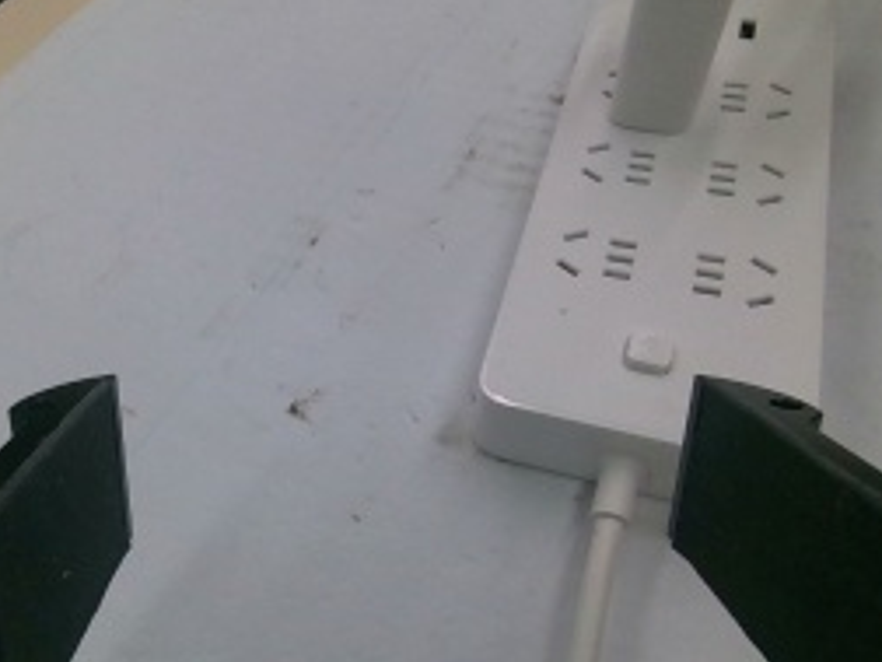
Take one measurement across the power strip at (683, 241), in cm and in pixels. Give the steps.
Physical span: about 8.7 cm
Edges: (524, 235), (825, 248)
Span in the image = sqrt((825 - 524)^2 + (248 - 235)^2) = 301 px
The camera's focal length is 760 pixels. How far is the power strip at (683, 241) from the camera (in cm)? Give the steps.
Distance = focal length * physical span / span in the image = 760 * 8.7 / 301 = 22.0 cm
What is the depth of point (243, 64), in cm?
36.6
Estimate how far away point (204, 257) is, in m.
0.29
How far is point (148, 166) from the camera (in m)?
0.33
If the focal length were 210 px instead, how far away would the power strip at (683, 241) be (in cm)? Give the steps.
Distance = focal length * physical span / span in the image = 210 * 8.7 / 301 = 6.1 cm
